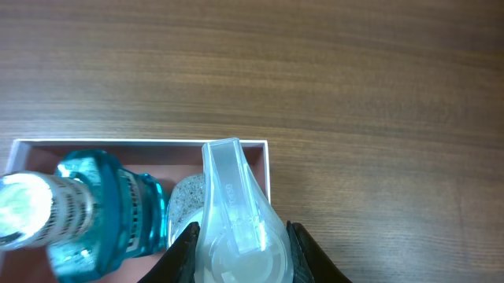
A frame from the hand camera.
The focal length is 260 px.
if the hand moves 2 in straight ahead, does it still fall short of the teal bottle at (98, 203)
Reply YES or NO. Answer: NO.
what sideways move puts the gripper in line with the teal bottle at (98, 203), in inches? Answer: Left by 3.3 in.
